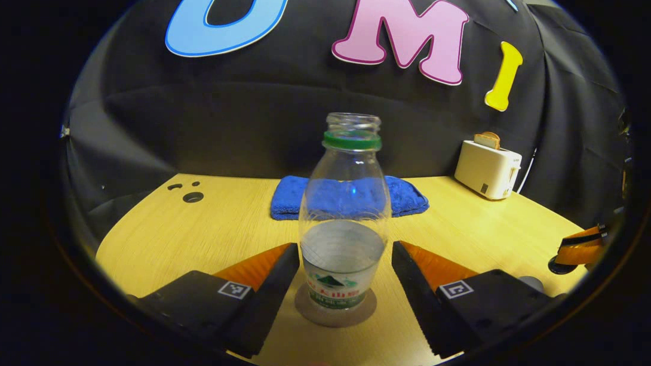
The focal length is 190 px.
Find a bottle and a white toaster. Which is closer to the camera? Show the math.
Bottle: at (344, 215), depth ≈ 10.0 cm
White toaster: at (487, 165), depth ≈ 48.6 cm
Comparison: 10.0 < 48.6
Closer: bottle
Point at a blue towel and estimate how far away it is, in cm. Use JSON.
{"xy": [408, 200], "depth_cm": 39.9}
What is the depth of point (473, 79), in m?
0.44
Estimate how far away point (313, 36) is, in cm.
30.1
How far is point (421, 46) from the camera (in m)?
0.36
